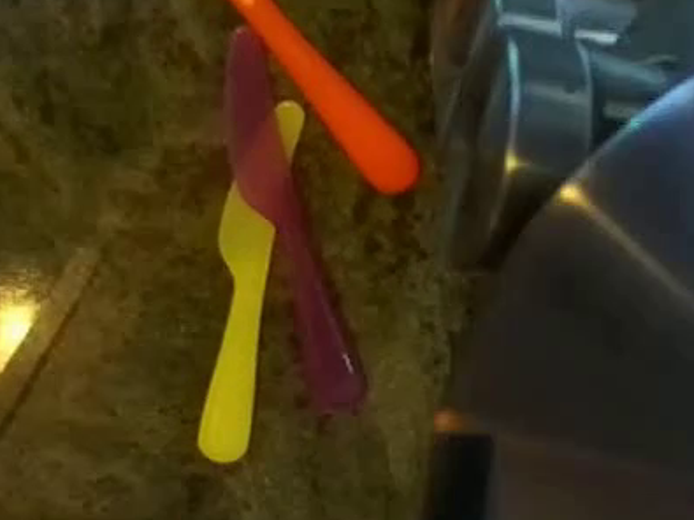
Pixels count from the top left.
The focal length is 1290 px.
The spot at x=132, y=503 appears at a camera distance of 62.3 centimeters.
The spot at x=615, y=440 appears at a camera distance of 20.1 centimeters.
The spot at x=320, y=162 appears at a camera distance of 54.5 centimeters.
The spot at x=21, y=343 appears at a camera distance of 59.2 centimeters.
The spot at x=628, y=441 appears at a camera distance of 20.1 centimeters.
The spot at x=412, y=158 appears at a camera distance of 53.9 centimeters.
